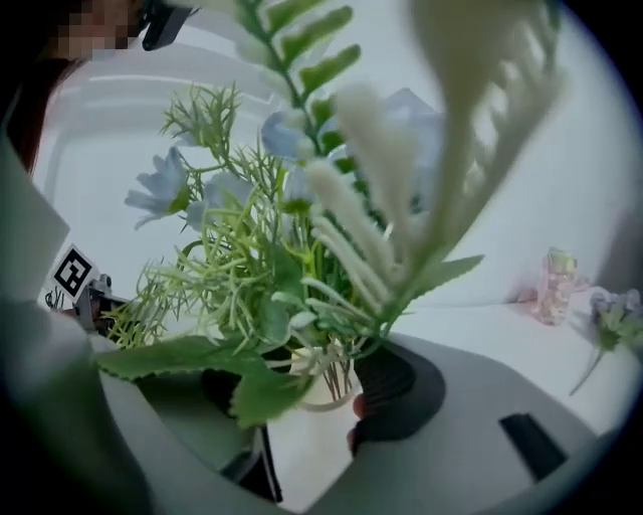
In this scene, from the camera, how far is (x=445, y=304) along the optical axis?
387mm

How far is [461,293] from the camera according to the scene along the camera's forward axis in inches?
13.98

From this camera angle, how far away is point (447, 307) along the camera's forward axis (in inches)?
14.94

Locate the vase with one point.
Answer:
(327, 382)

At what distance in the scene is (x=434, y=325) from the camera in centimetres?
33.5
